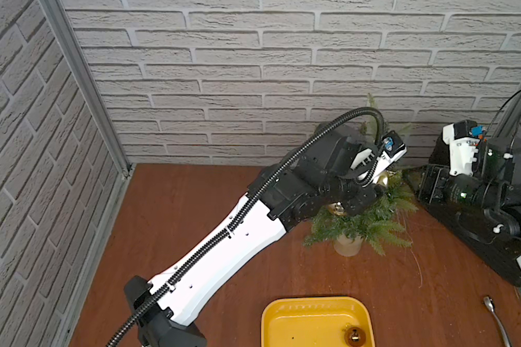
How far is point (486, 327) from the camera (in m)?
0.902
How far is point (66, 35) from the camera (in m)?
0.903
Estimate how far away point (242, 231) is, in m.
0.475
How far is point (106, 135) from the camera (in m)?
1.129
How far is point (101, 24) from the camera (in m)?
0.910
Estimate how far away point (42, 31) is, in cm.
85.2
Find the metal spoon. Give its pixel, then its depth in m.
(489, 302), 0.922 m
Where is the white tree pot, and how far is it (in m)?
(344, 248), 1.003 m
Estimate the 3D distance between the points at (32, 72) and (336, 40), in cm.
70.1
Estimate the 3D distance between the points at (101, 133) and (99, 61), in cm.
21.9
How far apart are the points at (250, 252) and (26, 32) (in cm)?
72.7
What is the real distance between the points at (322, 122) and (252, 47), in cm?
31.2
